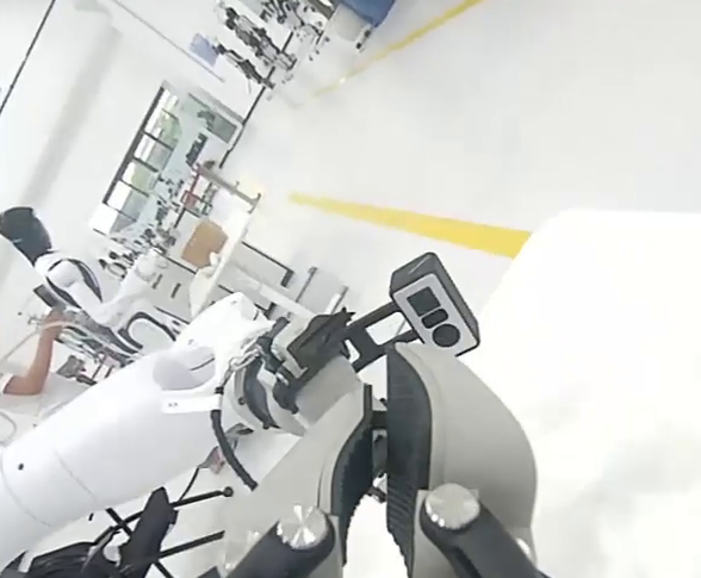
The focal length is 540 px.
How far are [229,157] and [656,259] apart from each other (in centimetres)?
620.1

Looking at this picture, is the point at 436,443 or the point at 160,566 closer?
the point at 436,443

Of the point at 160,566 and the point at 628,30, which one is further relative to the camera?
the point at 160,566

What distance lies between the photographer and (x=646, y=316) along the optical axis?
39.7cm

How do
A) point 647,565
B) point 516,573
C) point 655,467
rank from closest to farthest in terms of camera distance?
1. point 516,573
2. point 647,565
3. point 655,467

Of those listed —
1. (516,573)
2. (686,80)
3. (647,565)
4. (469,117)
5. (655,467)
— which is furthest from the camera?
(469,117)

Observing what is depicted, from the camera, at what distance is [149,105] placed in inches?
243.65

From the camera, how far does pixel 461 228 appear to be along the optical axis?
2190 millimetres

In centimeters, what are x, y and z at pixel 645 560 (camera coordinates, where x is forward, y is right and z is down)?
(29.0, 18.1, 16.6)

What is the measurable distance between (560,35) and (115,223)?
4881mm

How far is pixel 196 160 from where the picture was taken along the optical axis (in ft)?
19.966

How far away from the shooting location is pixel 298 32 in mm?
6182

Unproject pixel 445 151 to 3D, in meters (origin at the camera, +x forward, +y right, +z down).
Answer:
(2.750, 0.479, -0.641)

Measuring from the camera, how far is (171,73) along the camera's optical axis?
20.960ft

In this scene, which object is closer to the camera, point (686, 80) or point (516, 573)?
point (516, 573)

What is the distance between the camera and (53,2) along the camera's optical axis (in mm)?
6109

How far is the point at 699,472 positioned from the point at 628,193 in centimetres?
137.5

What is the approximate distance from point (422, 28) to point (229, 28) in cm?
288.7

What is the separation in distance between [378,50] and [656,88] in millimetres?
3941

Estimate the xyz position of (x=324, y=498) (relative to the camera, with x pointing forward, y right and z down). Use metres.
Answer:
(0.091, -0.004, 0.038)

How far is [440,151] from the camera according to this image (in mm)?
2799

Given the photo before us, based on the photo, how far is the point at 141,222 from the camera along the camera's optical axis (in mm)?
5944

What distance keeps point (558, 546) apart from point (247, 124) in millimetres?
6474
